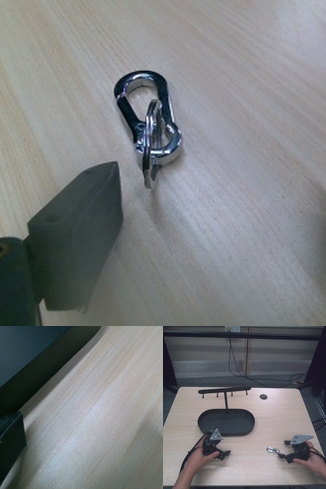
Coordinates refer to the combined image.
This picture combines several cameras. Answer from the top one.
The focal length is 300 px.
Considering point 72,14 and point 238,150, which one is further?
point 72,14

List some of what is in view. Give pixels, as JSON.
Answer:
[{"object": "carabiner", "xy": [147, 122]}]

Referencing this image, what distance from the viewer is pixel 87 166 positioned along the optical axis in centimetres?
12.0

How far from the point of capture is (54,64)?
152 mm

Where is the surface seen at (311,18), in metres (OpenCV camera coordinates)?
(0.081, -0.079, 0.150)

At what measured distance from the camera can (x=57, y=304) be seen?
0.209ft

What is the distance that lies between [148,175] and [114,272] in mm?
34

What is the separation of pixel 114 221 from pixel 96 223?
0.017 meters

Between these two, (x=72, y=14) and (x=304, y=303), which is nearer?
(x=304, y=303)

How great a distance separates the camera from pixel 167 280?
0.312ft

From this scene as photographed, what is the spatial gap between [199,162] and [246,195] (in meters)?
0.022

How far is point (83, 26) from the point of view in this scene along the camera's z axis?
0.165 metres

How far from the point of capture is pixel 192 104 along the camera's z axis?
0.130m

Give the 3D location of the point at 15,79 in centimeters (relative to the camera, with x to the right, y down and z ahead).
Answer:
(-6.8, -3.9, 14.9)

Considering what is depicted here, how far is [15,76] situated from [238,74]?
0.346 ft

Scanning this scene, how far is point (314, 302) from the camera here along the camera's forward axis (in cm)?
8.5

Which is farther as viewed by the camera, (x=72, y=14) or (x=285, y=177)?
(x=72, y=14)

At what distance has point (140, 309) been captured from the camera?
0.092m
